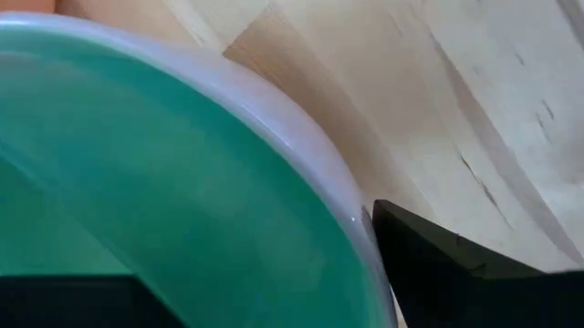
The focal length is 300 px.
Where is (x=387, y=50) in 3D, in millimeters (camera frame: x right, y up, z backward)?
(41, 49, -127)

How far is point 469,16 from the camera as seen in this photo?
4.53 inches

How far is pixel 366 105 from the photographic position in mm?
138

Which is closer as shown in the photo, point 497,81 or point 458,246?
point 458,246

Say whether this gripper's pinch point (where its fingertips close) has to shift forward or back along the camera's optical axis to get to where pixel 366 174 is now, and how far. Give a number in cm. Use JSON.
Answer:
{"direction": "forward", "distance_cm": 4.3}

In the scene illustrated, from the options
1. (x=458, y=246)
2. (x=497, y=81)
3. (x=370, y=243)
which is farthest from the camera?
(x=497, y=81)

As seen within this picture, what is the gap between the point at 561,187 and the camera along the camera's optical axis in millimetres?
131

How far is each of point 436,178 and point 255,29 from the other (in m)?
0.112

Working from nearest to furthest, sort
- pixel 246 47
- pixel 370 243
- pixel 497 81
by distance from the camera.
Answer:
pixel 370 243 < pixel 497 81 < pixel 246 47

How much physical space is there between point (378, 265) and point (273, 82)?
9.7cm

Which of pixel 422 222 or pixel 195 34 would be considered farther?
pixel 195 34

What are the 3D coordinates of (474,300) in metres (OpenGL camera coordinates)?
(0.036, -0.026, -0.057)

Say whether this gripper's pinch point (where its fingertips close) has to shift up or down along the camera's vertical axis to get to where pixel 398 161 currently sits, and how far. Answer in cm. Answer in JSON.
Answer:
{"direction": "up", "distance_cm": 2.0}

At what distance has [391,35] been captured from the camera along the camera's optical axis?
12.4cm

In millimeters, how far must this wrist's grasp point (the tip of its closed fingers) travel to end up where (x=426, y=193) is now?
69

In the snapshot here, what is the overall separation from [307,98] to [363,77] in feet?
0.091

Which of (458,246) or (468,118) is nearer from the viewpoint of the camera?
(458,246)

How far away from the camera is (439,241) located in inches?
2.83

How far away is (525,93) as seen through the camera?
0.395ft

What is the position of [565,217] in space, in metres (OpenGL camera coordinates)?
(0.127, -0.024, -0.136)

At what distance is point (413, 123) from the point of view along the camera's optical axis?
136 millimetres

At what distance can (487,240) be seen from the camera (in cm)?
15.0

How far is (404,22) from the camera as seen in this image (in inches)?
4.78

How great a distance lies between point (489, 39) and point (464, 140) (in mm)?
42

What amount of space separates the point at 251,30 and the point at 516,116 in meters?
0.123

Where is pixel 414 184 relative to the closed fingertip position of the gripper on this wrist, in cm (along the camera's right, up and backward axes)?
(5.1, 0.9, -3.9)
